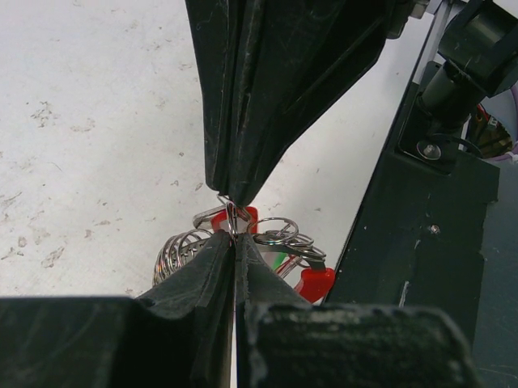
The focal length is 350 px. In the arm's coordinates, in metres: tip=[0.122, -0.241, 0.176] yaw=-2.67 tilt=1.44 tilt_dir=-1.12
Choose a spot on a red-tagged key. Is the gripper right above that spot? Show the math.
Red-tagged key: at (316, 283)
Where the gripper would land: (234, 238)
Error right in the image ~ 0.047 m
Error up in the image ~ -0.005 m
Image right, in the arm's axes = (cos(yaw), sin(yaw)) = (cos(-2.67), sin(-2.67)) = (-0.891, -0.454)
Image up, in the arm's axes = (-sin(yaw), cos(yaw)) = (0.454, -0.891)
Move = error right * image right + error up * image up = 0.047 * (-0.891, -0.454) + (-0.005) * (0.454, -0.891) = (-0.044, -0.017) m
Target = tip + move = (0.122, -0.241) + (-0.044, -0.017) = (0.078, -0.258) m
Distance to move = sqrt((-0.044)**2 + (-0.017)**2) = 0.047 m
Lined up (within 0.02 m)? 0.047 >= 0.02, so no
